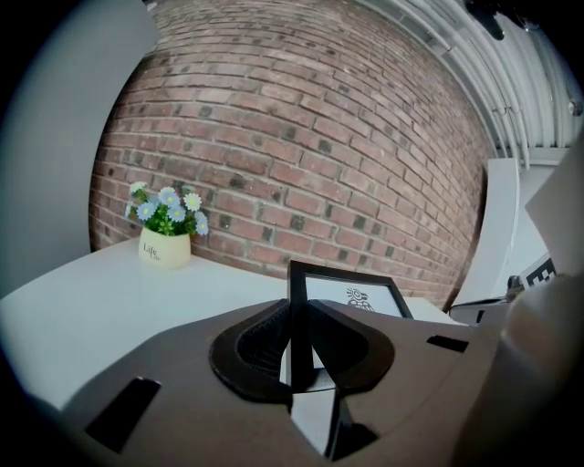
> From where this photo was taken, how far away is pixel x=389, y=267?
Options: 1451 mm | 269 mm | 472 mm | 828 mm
472 mm
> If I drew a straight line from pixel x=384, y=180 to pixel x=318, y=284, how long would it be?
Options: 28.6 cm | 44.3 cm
44.3 cm
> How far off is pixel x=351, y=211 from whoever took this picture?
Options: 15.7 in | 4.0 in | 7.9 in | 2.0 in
15.7 in
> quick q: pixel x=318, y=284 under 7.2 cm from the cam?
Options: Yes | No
No
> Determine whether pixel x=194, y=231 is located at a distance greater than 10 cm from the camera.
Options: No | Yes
Yes
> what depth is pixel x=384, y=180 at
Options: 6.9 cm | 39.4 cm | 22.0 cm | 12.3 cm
39.4 cm
